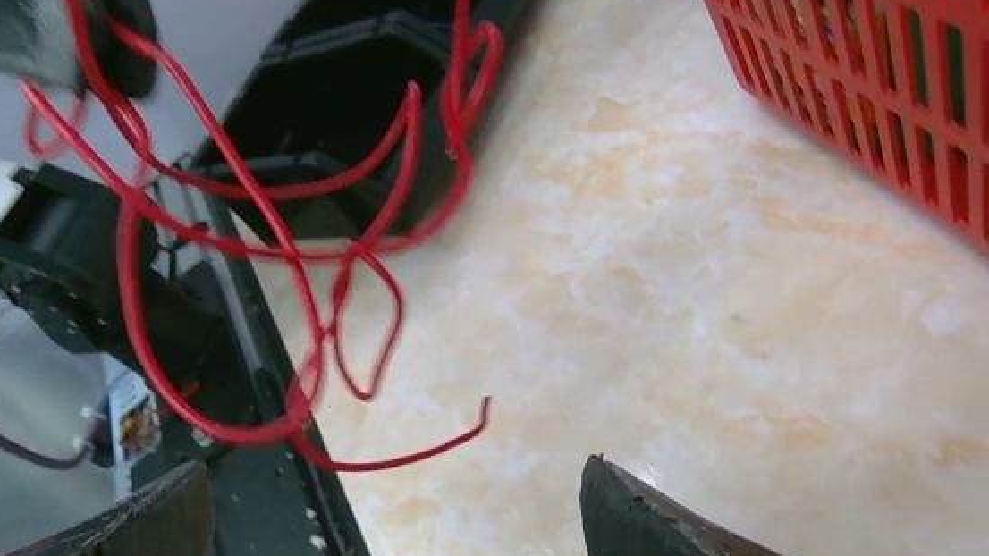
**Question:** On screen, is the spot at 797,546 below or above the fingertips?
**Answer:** The spot at 797,546 appears below the fingertips in the picture.

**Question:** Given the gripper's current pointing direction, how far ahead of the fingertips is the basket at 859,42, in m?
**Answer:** 0.161 m along the approach axis.

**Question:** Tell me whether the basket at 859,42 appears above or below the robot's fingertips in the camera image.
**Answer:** The basket at 859,42 appears above the robot's fingertips in the camera image.

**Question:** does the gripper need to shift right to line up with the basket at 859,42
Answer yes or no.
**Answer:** Yes.

